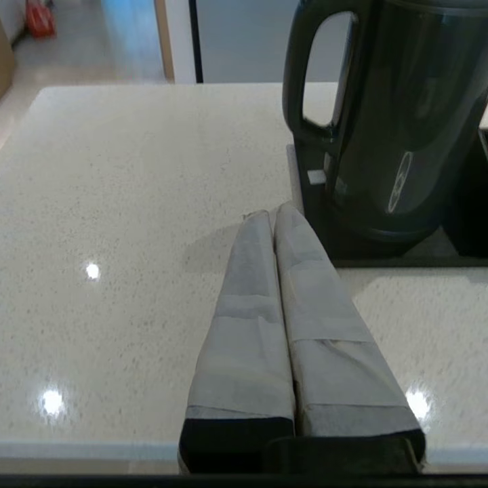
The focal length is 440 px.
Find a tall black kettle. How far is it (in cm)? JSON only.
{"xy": [428, 45], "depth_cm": 34.0}
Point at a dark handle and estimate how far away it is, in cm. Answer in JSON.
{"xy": [299, 45], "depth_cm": 37.7}
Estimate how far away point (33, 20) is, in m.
3.105
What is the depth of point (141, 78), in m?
2.613
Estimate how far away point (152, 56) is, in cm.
279.6
